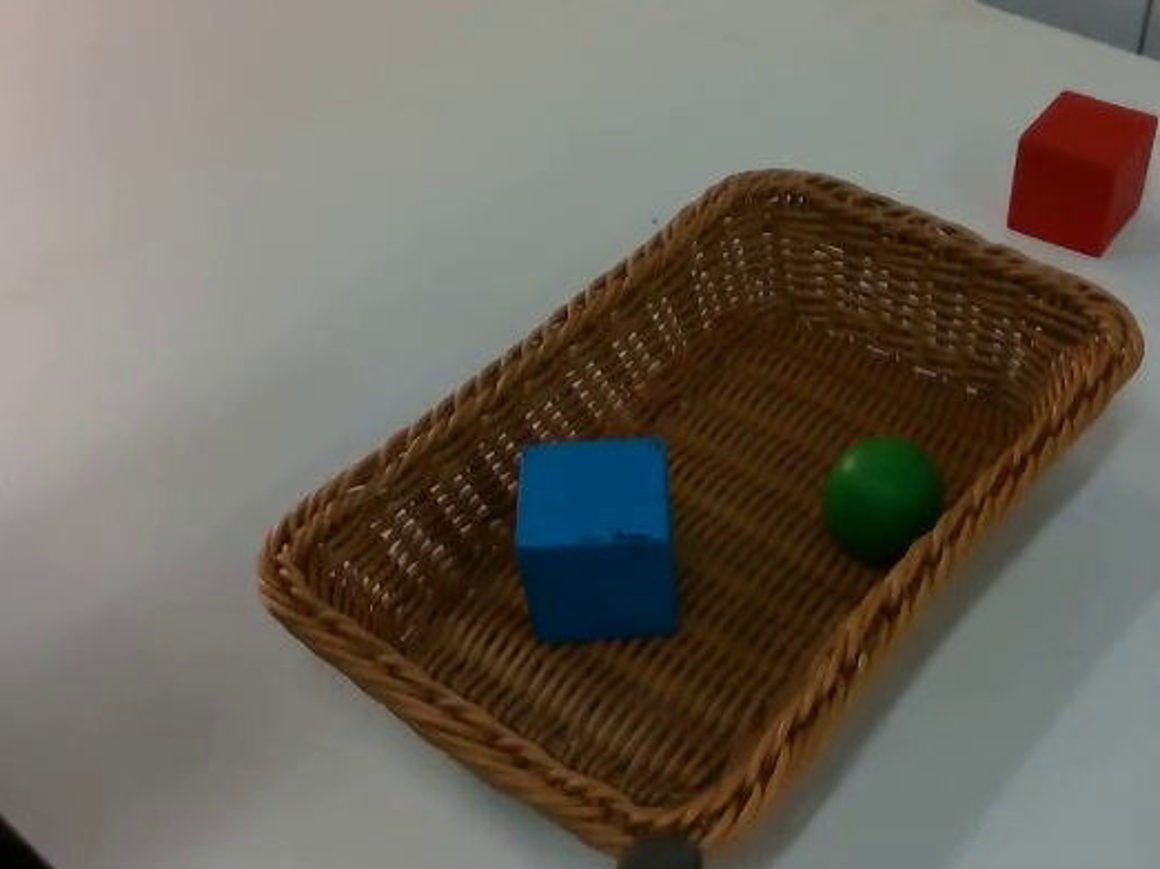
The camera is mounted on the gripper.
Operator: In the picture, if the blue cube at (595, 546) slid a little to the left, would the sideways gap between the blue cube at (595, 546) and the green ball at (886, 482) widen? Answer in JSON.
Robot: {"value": "yes"}
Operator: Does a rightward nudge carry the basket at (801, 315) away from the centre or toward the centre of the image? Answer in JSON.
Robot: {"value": "away from the centre"}
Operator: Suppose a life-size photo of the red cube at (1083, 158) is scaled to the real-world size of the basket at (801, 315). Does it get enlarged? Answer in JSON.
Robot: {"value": "yes"}
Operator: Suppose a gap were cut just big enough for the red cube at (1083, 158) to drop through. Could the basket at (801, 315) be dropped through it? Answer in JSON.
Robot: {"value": "no"}
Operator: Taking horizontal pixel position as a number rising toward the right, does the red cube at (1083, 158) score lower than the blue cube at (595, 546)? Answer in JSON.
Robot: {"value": "no"}
